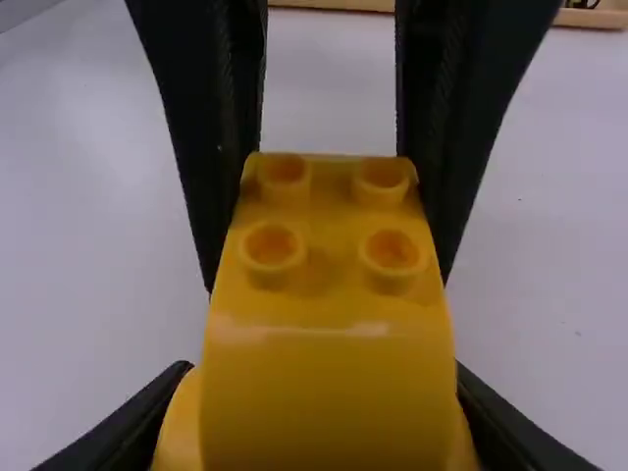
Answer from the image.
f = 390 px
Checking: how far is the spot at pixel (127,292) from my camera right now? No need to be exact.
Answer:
Approx. 0.13 metres
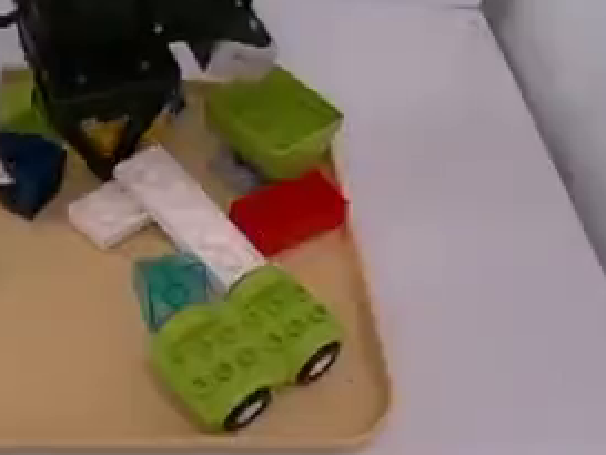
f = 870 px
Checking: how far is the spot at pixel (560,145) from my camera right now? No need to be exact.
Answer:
Approx. 0.67 metres
